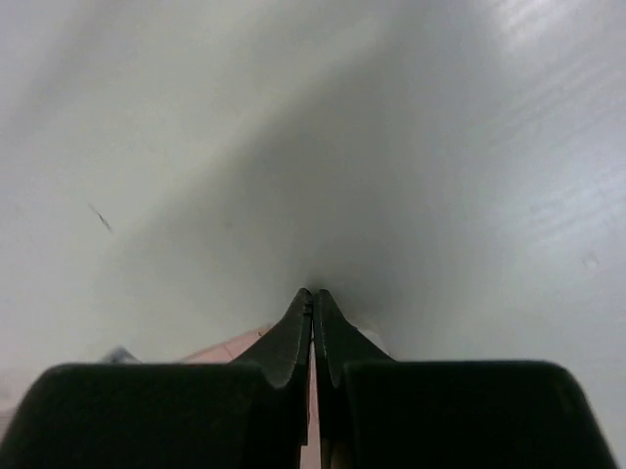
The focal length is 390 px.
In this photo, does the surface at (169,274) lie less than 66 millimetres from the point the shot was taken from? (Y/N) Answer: N
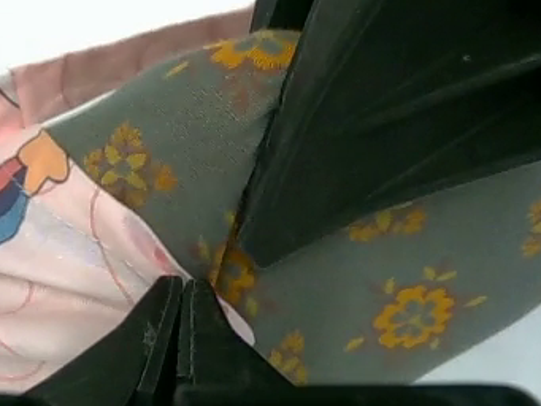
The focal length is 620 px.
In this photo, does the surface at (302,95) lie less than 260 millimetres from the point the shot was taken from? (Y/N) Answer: Y
